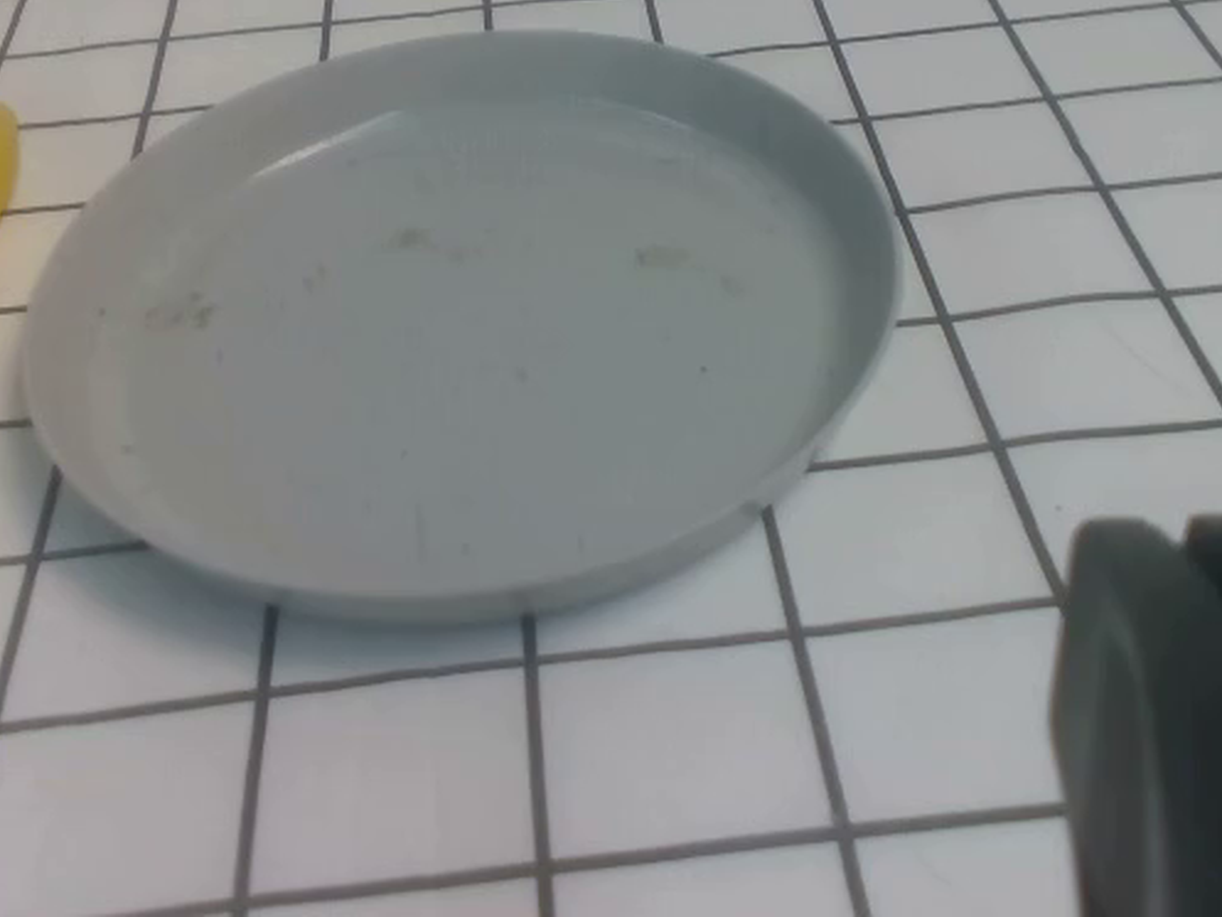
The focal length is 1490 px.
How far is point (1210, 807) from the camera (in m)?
0.065
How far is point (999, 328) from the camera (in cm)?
33.2
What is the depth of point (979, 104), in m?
0.400
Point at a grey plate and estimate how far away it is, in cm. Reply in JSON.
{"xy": [456, 328], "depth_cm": 33.9}
